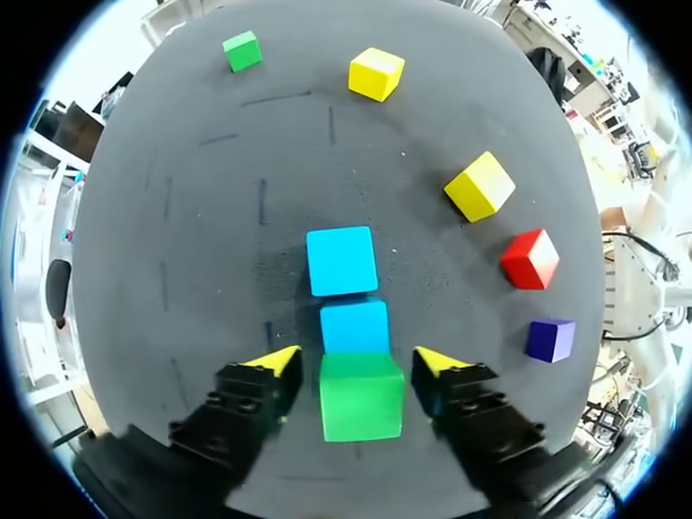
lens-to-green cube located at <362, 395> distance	7.1 cm
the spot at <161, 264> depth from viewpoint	12.1 cm
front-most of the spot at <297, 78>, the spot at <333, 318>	the spot at <333, 318>
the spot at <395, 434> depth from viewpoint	7.0 cm
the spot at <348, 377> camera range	7.2 cm
